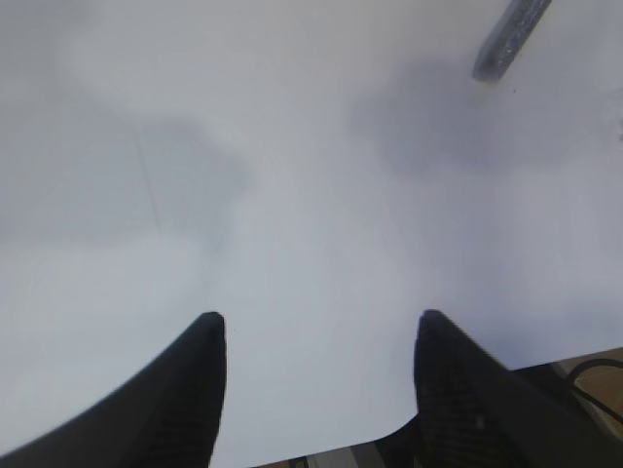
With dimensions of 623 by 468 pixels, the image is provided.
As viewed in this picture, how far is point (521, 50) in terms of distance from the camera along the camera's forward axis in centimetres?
28.7

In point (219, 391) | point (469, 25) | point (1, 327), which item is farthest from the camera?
point (469, 25)

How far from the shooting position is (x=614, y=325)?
0.301 metres

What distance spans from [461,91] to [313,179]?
0.102 metres

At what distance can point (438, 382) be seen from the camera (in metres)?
0.100

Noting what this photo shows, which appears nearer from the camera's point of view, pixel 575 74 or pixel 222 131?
pixel 222 131

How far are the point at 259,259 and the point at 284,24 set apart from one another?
132 mm

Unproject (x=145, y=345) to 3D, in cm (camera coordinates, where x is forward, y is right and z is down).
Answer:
(26.7, -9.2, 7.0)

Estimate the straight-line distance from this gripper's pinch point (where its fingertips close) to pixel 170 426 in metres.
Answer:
0.048

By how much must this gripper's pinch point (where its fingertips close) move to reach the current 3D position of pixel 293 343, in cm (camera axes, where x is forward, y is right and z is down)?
(15.6, -1.3, 4.1)

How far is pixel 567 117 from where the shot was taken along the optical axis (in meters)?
0.292

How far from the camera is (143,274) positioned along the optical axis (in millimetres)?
265

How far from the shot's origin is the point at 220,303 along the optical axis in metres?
0.271

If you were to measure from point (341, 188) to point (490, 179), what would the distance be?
0.090m

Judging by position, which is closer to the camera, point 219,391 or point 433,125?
point 219,391

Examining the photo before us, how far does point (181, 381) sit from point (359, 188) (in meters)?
0.204

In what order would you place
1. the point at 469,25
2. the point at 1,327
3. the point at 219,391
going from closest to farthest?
the point at 219,391 < the point at 1,327 < the point at 469,25

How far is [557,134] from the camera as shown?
0.957 feet

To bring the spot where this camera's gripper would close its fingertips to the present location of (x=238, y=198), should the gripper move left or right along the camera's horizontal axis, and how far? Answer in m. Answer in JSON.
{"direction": "left", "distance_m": 0.044}

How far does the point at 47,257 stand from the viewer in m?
0.259

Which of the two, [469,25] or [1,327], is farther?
[469,25]

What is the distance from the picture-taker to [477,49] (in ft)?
0.931

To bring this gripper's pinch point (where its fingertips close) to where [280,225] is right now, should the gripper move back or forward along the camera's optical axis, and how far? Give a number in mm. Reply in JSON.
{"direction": "forward", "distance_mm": 153}

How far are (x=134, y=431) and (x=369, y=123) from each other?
0.231 meters

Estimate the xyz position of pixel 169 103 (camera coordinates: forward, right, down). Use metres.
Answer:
(0.263, -0.077, -0.062)

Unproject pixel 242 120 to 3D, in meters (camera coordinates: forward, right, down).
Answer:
(0.268, -0.038, -0.055)

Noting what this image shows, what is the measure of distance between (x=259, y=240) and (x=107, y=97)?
0.112 m
